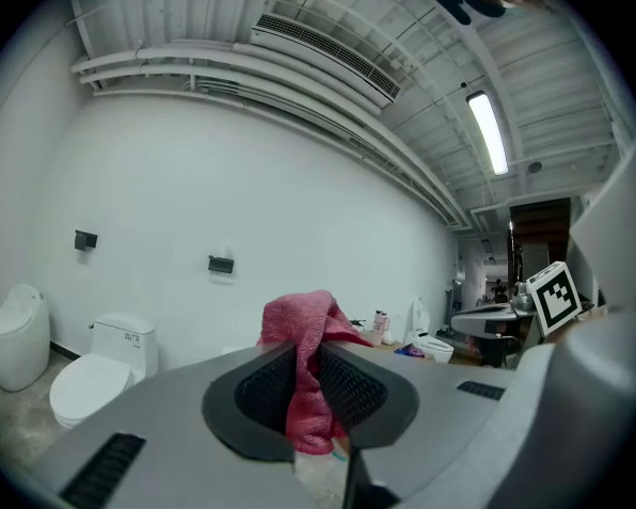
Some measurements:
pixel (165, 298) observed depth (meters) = 0.76
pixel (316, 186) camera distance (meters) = 1.38
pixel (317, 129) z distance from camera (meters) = 1.39
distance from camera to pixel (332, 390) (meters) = 0.08
